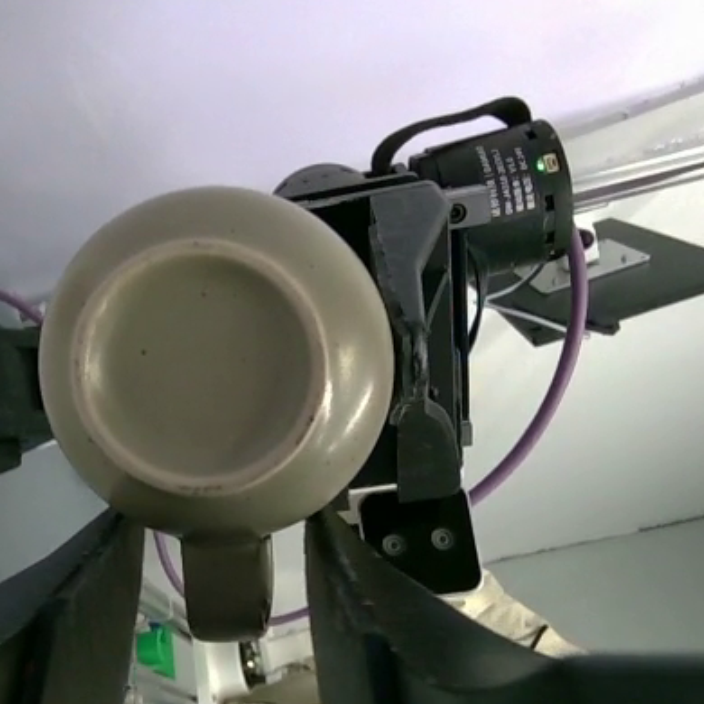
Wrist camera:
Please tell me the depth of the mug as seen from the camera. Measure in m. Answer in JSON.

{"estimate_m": 0.112}

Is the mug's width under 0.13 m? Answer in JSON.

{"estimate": true}

